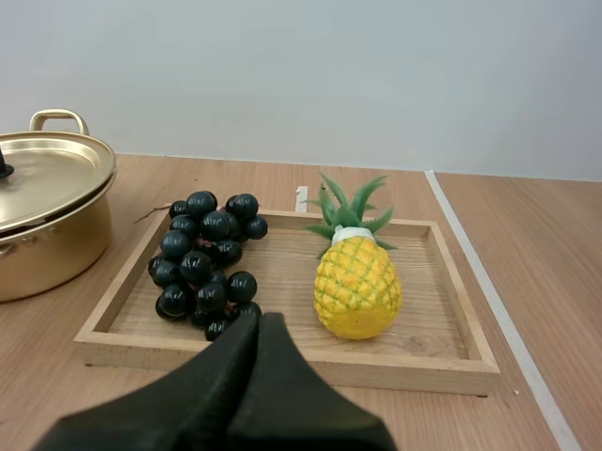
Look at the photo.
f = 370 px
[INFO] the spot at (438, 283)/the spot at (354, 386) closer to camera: spot at (354, 386)
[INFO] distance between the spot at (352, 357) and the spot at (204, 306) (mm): 99
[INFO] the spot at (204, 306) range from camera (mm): 236
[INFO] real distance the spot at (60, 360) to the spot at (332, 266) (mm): 191
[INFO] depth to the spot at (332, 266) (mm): 238
